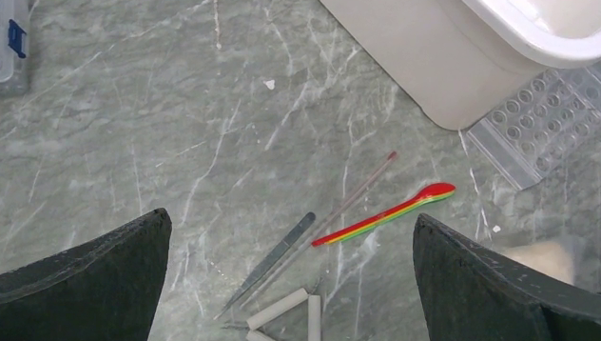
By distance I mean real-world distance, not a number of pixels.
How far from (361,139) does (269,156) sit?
0.299 ft

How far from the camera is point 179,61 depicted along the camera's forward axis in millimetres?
417

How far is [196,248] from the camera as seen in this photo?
1.198 ft

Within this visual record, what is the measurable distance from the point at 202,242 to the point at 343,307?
0.449 feet

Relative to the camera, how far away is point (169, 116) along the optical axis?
399 mm

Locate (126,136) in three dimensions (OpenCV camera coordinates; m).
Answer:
(-0.165, -0.032, 0.392)

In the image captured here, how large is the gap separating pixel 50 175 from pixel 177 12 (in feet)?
0.671

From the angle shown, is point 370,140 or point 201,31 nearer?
point 370,140

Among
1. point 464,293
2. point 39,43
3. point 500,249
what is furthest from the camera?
point 39,43

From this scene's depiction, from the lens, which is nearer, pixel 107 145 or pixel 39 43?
pixel 107 145

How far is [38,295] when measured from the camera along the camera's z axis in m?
0.077

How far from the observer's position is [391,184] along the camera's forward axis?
389mm

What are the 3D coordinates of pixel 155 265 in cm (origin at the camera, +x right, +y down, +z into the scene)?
(-4.8, 3.1, 13.5)

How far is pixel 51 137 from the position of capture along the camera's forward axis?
389 millimetres

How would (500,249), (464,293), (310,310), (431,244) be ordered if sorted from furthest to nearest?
1. (500,249)
2. (310,310)
3. (431,244)
4. (464,293)

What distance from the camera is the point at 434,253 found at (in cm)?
12.2

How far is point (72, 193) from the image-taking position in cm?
37.4

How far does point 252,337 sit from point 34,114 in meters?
0.293

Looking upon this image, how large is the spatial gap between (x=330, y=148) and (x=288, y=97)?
0.067m

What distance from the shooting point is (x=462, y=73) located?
1.055 feet

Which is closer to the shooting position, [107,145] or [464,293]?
[464,293]

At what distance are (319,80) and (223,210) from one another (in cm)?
16.0

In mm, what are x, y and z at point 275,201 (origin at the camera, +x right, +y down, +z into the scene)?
(-23, 29, 380)
